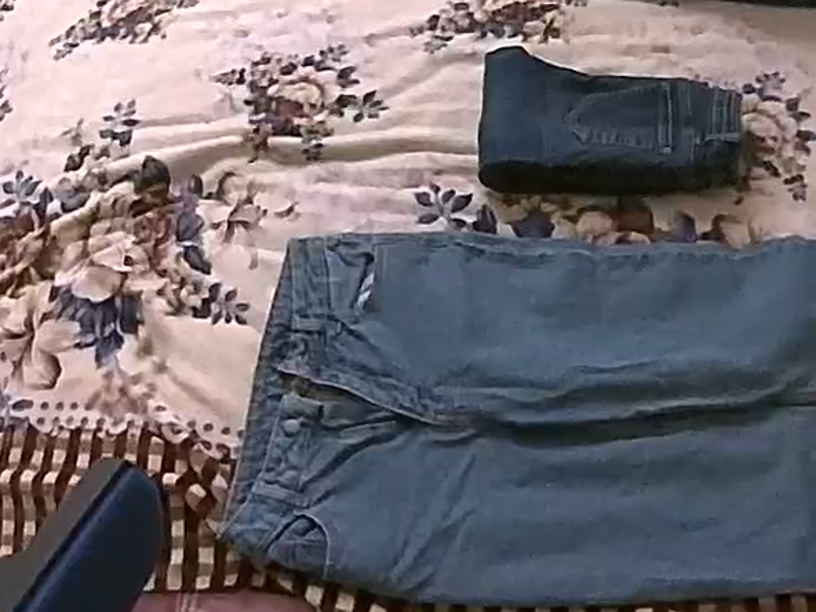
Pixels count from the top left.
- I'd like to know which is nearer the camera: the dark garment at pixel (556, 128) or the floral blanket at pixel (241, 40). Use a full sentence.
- Comparing the dark garment at pixel (556, 128) with the floral blanket at pixel (241, 40), the nearer to the camera is the dark garment.
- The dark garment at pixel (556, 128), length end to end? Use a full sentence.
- The length of the dark garment at pixel (556, 128) is about 12 in.
